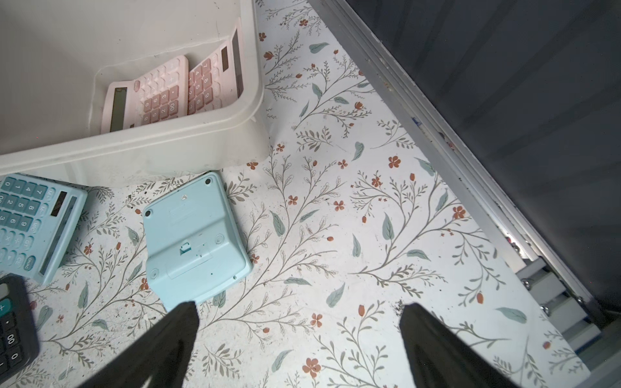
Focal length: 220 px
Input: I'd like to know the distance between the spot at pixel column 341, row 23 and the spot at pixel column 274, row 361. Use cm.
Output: 49.2 centimeters
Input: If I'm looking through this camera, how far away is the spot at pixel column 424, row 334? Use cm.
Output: 8.4 centimeters
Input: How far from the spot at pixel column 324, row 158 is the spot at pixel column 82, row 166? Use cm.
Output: 27.0 centimeters
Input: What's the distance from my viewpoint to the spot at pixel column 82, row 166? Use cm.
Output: 21.7 centimeters
